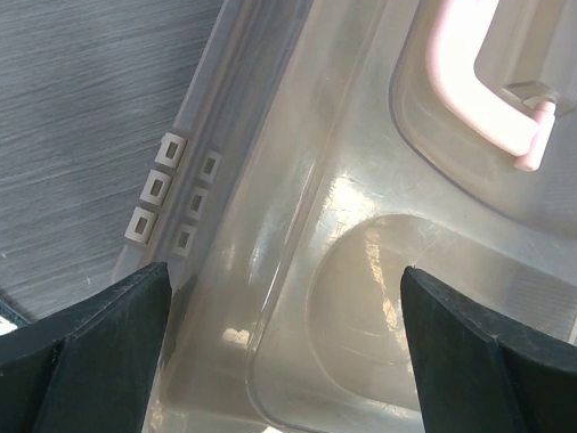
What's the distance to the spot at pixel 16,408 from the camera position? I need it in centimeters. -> 7 cm
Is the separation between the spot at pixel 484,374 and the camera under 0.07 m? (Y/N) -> N
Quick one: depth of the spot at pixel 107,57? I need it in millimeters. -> 310 mm
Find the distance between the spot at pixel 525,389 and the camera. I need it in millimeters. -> 70 mm
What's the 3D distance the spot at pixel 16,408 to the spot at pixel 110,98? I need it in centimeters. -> 28 cm
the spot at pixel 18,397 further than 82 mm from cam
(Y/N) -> N
